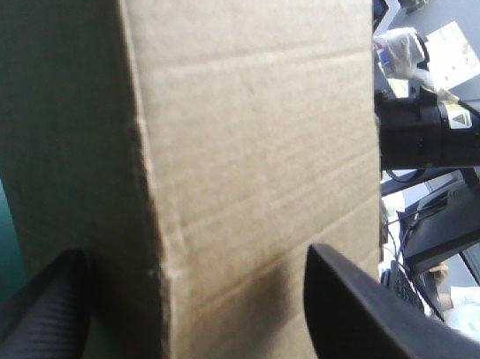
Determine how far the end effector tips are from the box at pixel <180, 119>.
approximately 4.8 centimeters

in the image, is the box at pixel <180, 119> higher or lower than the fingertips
higher

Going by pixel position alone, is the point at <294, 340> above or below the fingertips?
below

